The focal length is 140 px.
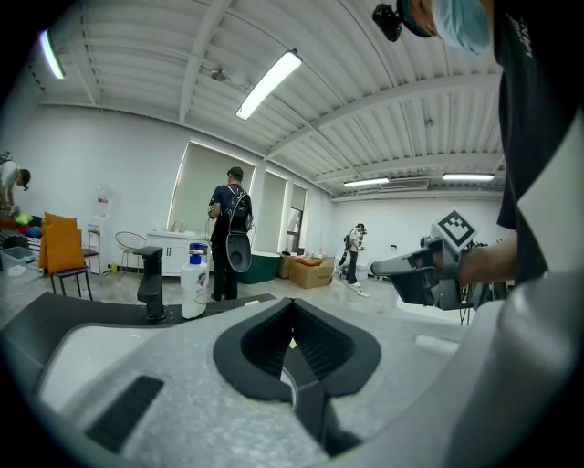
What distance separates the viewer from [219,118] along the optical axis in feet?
6.465

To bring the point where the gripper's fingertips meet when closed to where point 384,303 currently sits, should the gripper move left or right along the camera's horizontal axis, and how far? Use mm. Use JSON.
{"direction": "right", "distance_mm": 1656}

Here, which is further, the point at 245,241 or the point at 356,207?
the point at 356,207

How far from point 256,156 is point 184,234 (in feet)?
7.896

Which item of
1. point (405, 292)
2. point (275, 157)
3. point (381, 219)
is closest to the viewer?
point (405, 292)

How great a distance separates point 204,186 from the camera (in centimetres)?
243.8

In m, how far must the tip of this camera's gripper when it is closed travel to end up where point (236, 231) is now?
1.562

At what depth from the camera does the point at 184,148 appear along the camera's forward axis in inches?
80.39

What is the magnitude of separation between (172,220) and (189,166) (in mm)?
1094

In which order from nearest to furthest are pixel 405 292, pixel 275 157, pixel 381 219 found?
pixel 405 292 → pixel 275 157 → pixel 381 219

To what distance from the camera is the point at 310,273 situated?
103.20 inches

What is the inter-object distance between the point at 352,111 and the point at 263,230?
3015 mm

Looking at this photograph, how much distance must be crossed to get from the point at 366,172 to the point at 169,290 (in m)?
4.504

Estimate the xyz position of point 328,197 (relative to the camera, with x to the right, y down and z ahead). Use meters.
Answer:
(1.324, -1.236, 4.957)

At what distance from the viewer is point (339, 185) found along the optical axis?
436.9 cm

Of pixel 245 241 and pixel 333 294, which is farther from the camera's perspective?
pixel 333 294

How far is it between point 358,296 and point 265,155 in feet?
11.881

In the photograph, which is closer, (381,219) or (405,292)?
(405,292)

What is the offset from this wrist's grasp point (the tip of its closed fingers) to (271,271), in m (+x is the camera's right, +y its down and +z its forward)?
(-0.448, 0.788, 2.721)

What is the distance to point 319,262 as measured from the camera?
2798 millimetres

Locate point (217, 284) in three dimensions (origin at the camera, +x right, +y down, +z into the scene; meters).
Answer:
(-0.932, 0.670, 1.540)

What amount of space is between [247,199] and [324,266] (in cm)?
205.8

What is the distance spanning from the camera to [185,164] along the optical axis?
7.009ft

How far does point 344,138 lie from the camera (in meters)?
2.269

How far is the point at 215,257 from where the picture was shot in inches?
59.65

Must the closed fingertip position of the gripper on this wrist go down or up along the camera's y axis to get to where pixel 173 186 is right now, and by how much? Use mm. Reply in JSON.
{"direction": "up", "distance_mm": 867}

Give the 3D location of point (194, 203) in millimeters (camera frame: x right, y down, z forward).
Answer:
(-1893, -540, 2335)
